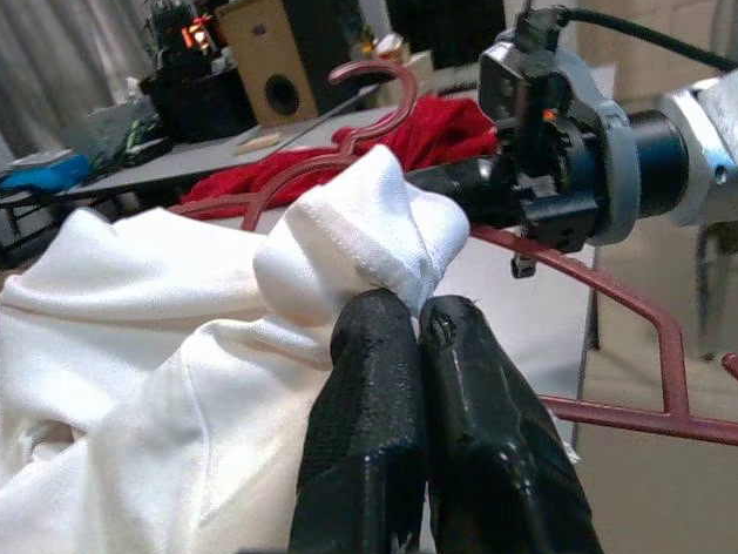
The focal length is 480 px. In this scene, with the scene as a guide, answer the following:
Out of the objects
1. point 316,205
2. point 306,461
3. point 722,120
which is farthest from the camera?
point 722,120

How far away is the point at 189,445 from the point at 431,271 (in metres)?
0.070

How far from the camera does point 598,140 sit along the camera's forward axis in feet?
0.660

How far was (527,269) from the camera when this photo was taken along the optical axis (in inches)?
9.58

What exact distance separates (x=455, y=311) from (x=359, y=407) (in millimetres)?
26

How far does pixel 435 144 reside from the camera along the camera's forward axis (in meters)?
0.590

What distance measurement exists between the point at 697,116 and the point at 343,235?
19.5cm

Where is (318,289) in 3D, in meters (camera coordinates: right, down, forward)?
(-0.010, 0.003, 0.096)

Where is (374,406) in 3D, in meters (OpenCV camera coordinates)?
(0.001, 0.017, 0.062)

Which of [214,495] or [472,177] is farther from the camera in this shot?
[472,177]

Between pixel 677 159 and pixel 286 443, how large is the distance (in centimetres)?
20.5

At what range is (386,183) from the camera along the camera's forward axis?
0.101 m

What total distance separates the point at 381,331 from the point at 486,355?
16mm

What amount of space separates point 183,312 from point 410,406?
93 mm

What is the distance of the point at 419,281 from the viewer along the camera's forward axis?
0.089 meters

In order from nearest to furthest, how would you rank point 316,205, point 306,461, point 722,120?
point 306,461 < point 316,205 < point 722,120

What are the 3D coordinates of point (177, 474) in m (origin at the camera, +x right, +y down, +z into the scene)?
(-0.044, 0.045, 0.108)

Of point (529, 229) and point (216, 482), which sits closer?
point (216, 482)

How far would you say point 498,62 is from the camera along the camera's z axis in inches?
8.44

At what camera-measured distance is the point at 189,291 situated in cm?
13.5

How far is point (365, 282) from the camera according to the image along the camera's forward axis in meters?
0.090

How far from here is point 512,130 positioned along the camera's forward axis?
0.691 feet

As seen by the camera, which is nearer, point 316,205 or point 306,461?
point 306,461
